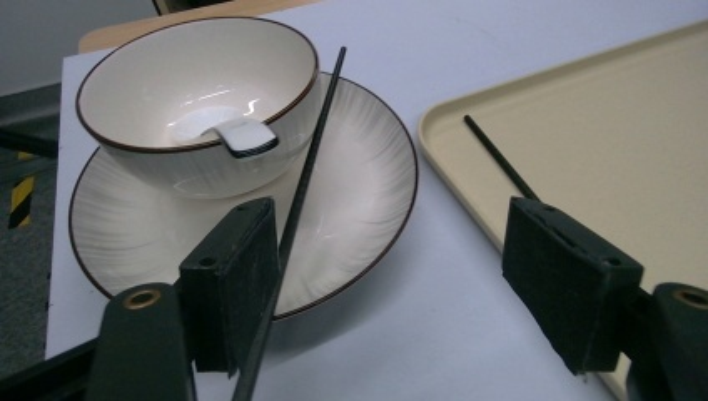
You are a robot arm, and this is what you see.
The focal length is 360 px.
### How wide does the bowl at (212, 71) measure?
about 10.7 centimetres

